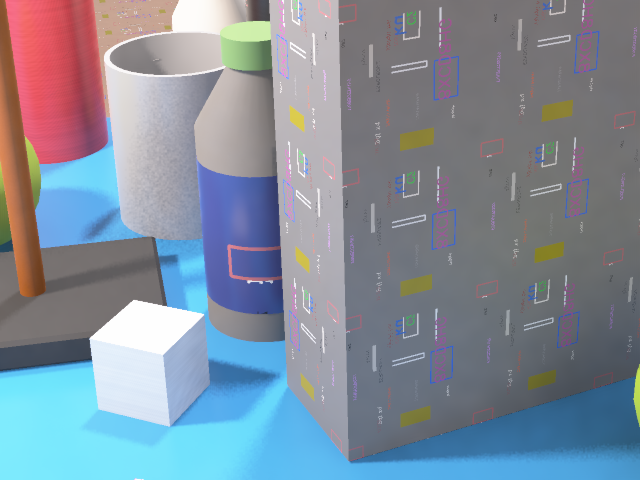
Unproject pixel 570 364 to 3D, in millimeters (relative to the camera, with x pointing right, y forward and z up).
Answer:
(106, 541, -52)

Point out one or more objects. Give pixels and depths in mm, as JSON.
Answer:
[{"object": "block", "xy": [150, 362], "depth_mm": 527}]

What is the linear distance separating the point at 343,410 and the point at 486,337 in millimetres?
65

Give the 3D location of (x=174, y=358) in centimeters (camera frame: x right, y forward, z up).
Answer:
(-6.0, 53.2, -4.9)

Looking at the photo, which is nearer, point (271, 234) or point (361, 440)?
point (361, 440)

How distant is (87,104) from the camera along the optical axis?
795mm

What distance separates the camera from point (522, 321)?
52.0 cm

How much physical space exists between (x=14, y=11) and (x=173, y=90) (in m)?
0.153

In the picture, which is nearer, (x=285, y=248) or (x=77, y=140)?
(x=285, y=248)

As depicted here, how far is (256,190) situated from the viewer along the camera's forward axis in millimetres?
563

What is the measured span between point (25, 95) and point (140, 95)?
0.144 meters

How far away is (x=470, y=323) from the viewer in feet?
1.669

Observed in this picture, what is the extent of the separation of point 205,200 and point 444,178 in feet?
0.471

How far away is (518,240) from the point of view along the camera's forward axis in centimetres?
50.2

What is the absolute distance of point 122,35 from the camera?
3844 mm

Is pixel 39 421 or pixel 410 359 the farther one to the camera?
pixel 39 421

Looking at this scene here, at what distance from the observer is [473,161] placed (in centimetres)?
47.7

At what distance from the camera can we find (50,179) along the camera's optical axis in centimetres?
77.5
